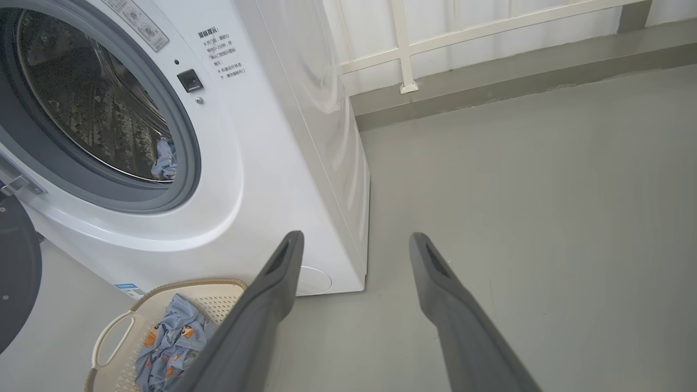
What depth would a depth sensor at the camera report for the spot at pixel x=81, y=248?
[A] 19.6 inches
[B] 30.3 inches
[A] 19.6 inches
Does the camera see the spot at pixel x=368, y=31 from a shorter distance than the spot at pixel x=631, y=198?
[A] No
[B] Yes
[A] No
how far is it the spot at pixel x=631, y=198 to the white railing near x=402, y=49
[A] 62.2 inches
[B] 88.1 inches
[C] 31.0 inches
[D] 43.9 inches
[C] 31.0 inches
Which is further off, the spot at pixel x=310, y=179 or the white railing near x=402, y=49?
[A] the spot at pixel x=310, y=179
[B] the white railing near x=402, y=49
[B] the white railing near x=402, y=49
